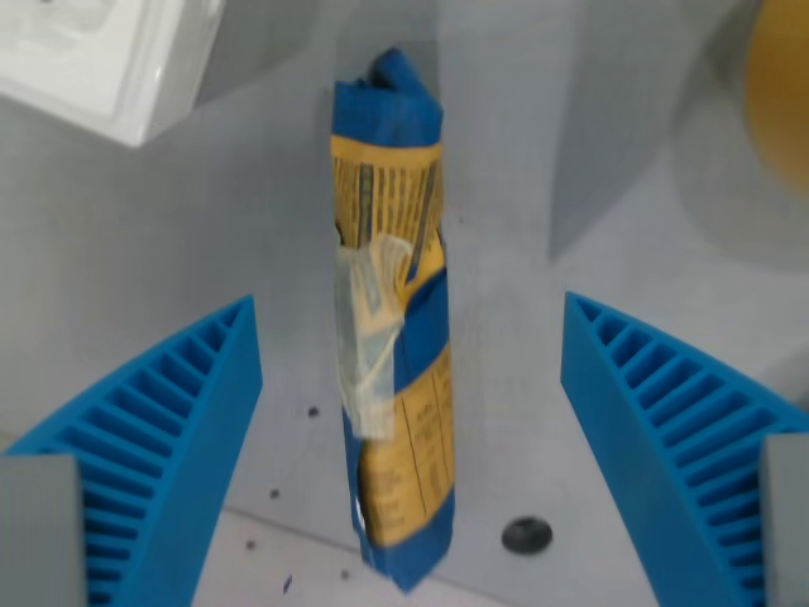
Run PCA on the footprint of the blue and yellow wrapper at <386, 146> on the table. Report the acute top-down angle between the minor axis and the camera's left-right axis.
1 degree
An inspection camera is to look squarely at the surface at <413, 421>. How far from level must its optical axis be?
45 degrees
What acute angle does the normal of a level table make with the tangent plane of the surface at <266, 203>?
90 degrees
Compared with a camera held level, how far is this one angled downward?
64 degrees
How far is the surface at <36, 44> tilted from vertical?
42 degrees
